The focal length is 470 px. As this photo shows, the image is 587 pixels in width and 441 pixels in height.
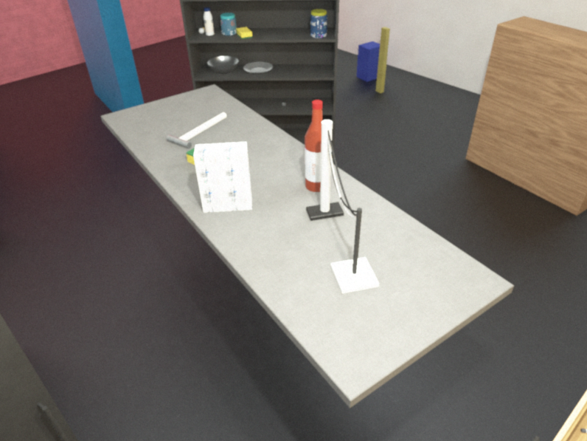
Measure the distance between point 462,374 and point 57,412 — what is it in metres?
1.383

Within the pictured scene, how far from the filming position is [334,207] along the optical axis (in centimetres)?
148.3

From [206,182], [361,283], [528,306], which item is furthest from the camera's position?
[528,306]

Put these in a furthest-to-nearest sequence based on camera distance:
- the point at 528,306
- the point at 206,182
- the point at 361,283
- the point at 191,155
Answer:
the point at 528,306 > the point at 191,155 > the point at 206,182 > the point at 361,283

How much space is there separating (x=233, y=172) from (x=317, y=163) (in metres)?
0.273

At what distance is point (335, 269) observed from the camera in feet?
4.167

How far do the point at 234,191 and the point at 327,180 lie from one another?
0.954ft

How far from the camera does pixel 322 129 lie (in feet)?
4.261

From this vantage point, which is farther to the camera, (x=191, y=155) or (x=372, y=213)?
(x=191, y=155)

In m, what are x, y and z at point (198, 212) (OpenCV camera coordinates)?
(-0.303, -0.026, 1.505)

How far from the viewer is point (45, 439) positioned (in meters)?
1.157

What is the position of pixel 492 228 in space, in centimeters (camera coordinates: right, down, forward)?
(103.5, 4.2, 247.2)

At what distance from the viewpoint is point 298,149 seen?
1799 millimetres

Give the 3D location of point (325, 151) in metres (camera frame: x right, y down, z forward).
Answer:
(0.090, -0.193, 1.335)

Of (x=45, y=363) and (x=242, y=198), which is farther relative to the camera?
(x=45, y=363)

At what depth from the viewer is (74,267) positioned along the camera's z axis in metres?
2.310

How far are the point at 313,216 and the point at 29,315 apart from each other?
1432 mm

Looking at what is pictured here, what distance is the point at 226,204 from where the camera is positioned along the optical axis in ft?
4.893

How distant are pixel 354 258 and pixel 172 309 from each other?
1.147m

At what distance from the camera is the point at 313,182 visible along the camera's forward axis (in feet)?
5.104

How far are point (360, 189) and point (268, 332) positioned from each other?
2.518 ft

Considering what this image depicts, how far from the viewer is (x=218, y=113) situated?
205.6 centimetres
